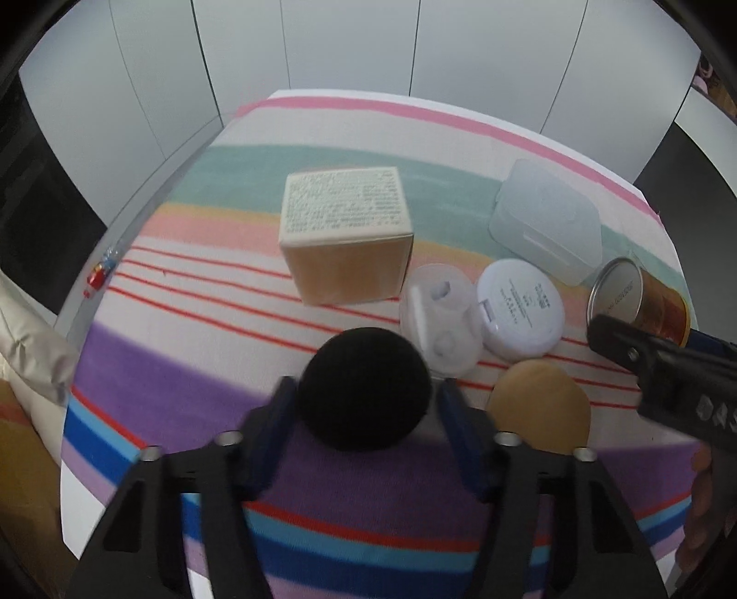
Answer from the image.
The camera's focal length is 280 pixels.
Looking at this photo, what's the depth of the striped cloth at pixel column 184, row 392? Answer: about 12.1 centimetres
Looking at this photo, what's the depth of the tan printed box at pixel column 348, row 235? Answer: about 10.0 centimetres
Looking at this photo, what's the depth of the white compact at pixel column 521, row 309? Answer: about 12.8 centimetres
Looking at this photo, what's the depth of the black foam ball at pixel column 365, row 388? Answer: about 10.6 centimetres
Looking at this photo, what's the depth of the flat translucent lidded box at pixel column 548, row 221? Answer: about 14.4 centimetres
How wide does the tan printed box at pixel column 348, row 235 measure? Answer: about 5.0 centimetres
